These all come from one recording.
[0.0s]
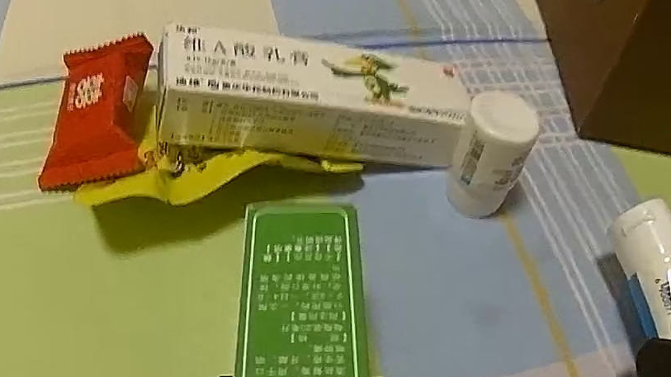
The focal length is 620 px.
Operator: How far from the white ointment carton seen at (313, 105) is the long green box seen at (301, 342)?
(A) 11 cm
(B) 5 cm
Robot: A
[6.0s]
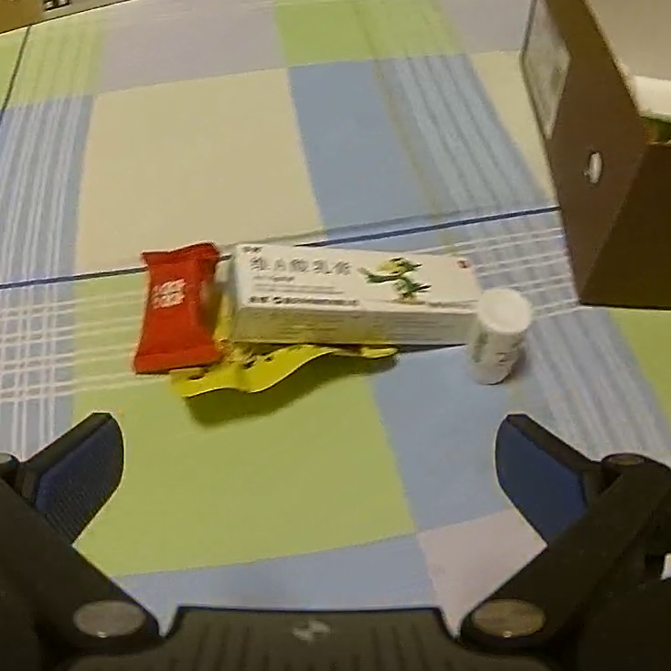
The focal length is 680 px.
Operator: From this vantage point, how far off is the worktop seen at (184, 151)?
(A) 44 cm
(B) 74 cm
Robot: A
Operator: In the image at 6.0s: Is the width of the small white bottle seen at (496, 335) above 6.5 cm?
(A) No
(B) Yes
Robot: A
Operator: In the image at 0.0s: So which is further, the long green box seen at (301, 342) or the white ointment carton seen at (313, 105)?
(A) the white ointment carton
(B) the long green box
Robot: A
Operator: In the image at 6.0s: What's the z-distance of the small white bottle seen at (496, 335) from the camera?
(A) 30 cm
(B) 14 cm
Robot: A
